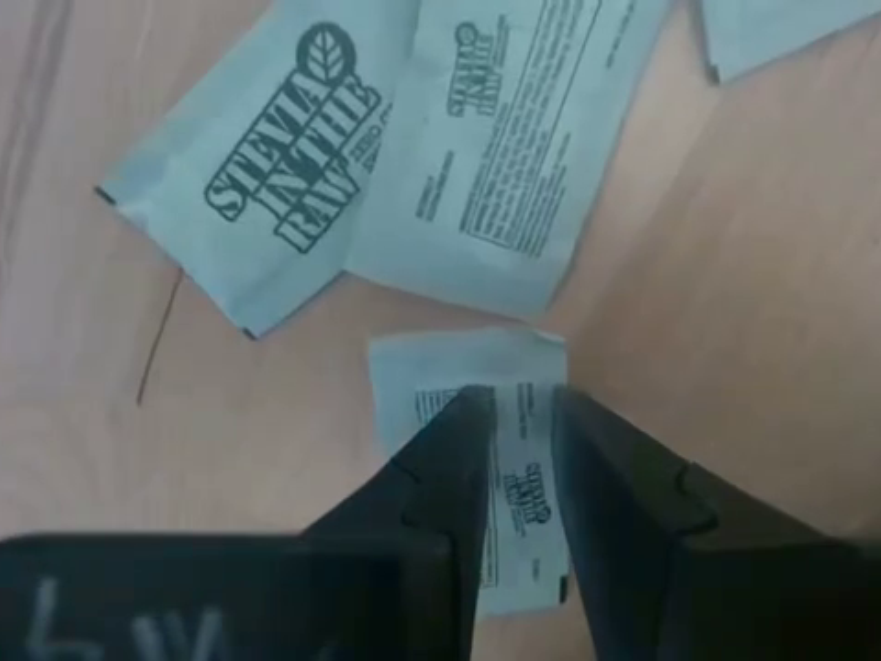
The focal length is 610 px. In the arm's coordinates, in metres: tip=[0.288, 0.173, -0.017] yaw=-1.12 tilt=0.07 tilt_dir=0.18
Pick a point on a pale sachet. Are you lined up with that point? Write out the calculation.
Pale sachet: at (239, 184)
Where the gripper would land: (512, 433)
Error right in the image ≈ -0.043 m
Error up in the image ≈ 0.043 m
Image right, in the arm's axes = (cos(yaw), sin(yaw)) = (cos(-1.12), sin(-1.12)) = (0.436, -0.900)
Image up, in the arm's axes = (-sin(yaw), cos(yaw)) = (0.900, 0.436)
Move = error right × image right + error up × image up = -0.043 × (0.436, -0.900) + 0.043 × (0.900, 0.436) = (0.020, 0.057) m
Goal = tip + move = (0.288, 0.173) + (0.020, 0.057) = (0.308, 0.230) m
Distance to move = √(0.020² + 0.057²) = 0.060 m
Lined up (within 0.02 m)? 0.060 ≥ 0.02, so no
